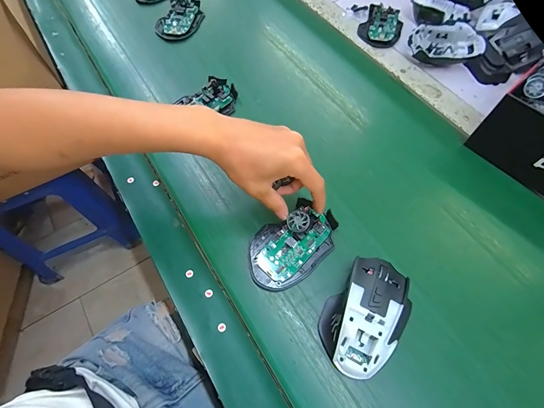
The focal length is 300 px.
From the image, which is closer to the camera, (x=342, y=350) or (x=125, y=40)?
(x=342, y=350)

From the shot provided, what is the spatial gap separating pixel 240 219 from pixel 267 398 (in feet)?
0.633

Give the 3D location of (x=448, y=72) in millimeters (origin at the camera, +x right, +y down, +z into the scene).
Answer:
(292, -218, 505)

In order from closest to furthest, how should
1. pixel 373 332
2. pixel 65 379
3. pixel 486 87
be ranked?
pixel 373 332 → pixel 65 379 → pixel 486 87

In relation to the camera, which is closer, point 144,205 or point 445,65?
point 144,205

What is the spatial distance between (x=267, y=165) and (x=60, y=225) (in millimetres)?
1185

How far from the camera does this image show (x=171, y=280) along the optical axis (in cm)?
33.5

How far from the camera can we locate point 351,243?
16.39 inches

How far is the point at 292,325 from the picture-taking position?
0.317 m

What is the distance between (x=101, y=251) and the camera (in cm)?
109.9

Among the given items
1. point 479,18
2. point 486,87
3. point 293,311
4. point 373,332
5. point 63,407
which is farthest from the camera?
point 479,18

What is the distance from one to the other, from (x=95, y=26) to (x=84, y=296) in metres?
0.863

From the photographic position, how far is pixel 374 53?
53.2 cm

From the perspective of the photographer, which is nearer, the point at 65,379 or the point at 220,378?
the point at 220,378

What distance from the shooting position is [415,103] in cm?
48.0

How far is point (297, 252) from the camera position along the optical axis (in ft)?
1.135

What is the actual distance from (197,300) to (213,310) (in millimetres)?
20

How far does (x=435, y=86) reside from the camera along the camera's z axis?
0.492 meters

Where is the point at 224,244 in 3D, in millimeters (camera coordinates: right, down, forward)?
(-57, 48, 363)

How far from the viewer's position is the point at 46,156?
0.263 m

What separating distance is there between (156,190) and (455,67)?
1.675 ft

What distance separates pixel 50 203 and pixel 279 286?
1253 millimetres

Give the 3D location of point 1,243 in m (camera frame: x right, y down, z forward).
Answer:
(-0.773, 0.112, 0.871)
